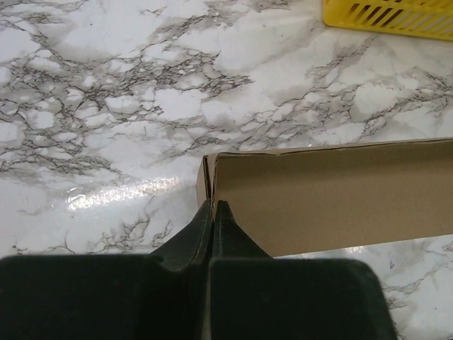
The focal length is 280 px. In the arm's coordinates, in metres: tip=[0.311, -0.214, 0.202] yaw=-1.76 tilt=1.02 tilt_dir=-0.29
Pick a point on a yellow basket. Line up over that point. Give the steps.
Yellow basket: pixel (417, 18)
Spot straight below the gripper: (198, 210)
Error right in the picture ≈ 0.272 m
Error up in the picture ≈ 0.243 m
Picture right, in the arm's axes = (cos(yaw), sin(yaw)) = (cos(-1.76), sin(-1.76)) = (-0.188, -0.982)
Picture up, in the arm's axes = (-sin(yaw), cos(yaw)) = (0.982, -0.188)
Move = error right · picture right + error up · picture up = 0.272 · (-0.188, -0.982) + 0.243 · (0.982, -0.188) = (0.187, -0.313) m
Goal = tip + move = (0.311, -0.214) + (0.187, -0.313) = (0.498, -0.527) m
Distance to move = √(0.187² + (-0.313)²) = 0.365 m
Lined up to begin with (within 0.02 m)? 0.365 ≥ 0.02, so no
